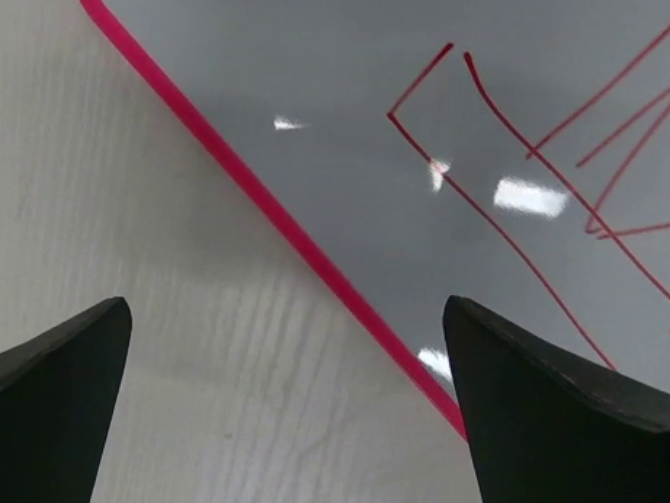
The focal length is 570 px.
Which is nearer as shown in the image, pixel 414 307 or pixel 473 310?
pixel 473 310

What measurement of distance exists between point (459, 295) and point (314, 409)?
0.200 ft

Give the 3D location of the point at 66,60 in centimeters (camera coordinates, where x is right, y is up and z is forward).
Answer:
(-8.4, 6.0, 17.0)

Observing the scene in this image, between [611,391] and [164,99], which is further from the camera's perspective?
[164,99]

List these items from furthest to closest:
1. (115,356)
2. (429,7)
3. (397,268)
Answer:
1. (397,268)
2. (429,7)
3. (115,356)

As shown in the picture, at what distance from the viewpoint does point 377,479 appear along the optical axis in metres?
0.20

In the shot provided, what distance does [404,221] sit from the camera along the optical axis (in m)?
0.18

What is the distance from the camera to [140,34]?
0.546ft

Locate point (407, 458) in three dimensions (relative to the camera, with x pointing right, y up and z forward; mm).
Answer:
(24, -70, 193)

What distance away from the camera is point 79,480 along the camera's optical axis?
0.11 meters

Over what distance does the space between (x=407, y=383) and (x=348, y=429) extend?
2.6 cm

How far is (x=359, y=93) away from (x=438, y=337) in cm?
8.0

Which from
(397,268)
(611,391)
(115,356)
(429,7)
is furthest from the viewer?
(397,268)

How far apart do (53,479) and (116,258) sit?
0.317 ft

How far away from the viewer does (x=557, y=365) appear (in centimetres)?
10.2

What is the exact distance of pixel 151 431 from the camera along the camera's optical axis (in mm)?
197

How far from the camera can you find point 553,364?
4.04 inches

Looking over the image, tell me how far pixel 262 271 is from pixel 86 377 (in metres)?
0.08

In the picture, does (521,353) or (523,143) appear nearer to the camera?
(521,353)

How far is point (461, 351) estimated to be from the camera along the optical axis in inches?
5.64

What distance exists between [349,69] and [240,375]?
0.10 meters

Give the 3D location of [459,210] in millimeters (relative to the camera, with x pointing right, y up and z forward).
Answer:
(37, 12, 173)

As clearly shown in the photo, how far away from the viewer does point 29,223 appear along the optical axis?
0.606 ft
